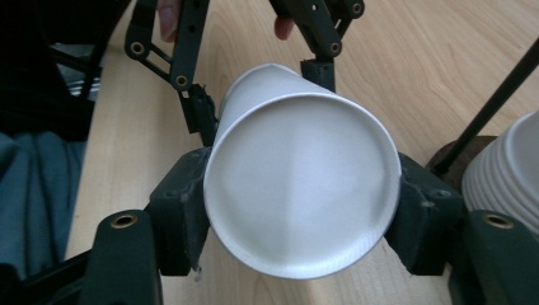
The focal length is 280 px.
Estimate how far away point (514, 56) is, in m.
0.257
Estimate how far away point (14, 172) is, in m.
0.212
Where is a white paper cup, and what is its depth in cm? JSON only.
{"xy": [301, 179], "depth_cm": 7.9}
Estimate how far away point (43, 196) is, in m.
0.218
